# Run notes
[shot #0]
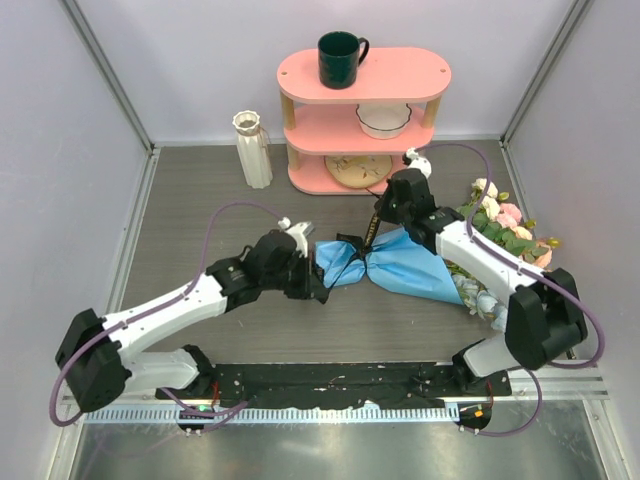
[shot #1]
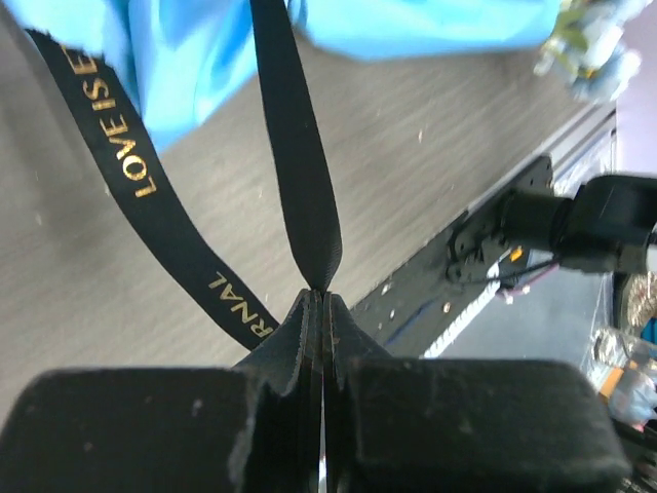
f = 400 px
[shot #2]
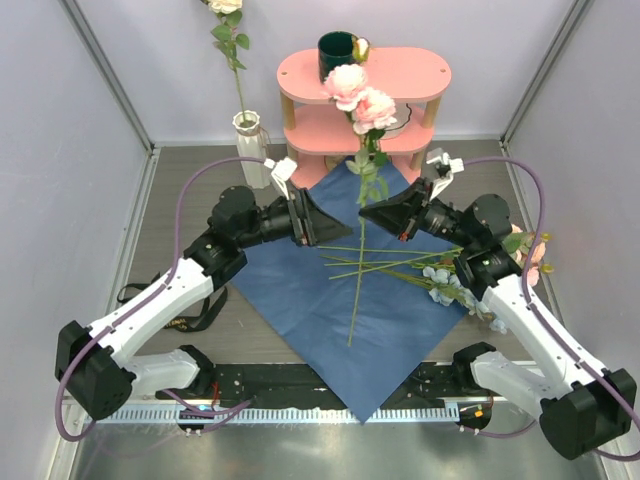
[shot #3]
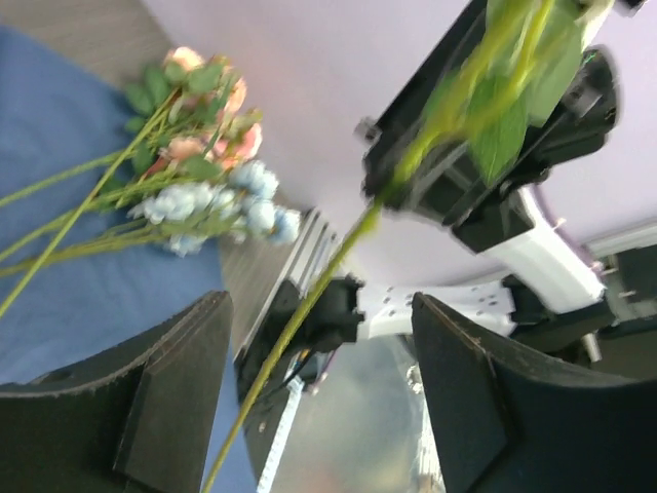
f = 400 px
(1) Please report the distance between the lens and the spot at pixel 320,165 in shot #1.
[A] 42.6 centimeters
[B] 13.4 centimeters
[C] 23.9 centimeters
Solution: B
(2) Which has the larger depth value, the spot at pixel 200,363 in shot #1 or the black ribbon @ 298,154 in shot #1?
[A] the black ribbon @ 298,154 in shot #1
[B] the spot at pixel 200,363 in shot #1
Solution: B
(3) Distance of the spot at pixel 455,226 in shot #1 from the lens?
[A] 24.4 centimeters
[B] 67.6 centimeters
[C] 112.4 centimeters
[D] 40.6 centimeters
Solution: D
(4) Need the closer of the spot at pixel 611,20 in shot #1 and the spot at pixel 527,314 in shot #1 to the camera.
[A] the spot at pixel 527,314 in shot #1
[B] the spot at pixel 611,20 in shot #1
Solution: B
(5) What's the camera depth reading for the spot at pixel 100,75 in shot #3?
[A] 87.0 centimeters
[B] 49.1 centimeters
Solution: B
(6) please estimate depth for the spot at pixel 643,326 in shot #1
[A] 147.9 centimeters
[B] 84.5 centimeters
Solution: B
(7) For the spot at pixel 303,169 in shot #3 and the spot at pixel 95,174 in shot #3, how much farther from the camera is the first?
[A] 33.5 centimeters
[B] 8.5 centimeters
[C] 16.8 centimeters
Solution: A
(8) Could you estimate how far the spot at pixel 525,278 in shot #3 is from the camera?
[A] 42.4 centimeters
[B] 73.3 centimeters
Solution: A
